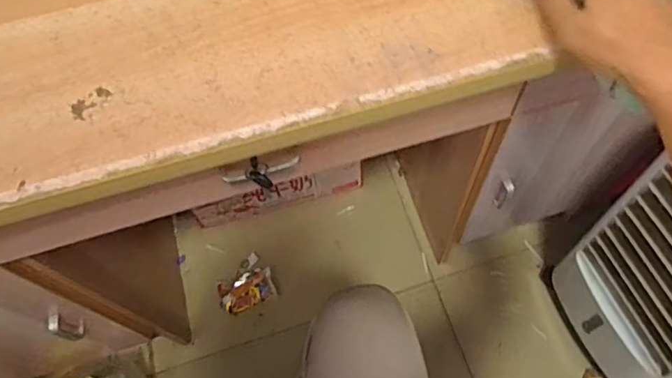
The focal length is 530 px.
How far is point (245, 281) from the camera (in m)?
0.995
